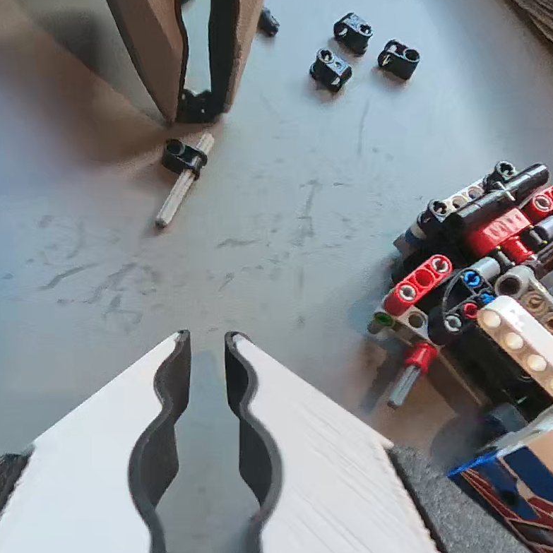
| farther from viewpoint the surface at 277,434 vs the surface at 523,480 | surface at 523,480 |
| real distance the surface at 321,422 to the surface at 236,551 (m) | 0.074 |
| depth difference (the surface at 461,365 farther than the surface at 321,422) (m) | 0.092 |
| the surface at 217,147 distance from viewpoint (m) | 0.220 |
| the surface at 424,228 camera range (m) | 0.197 |
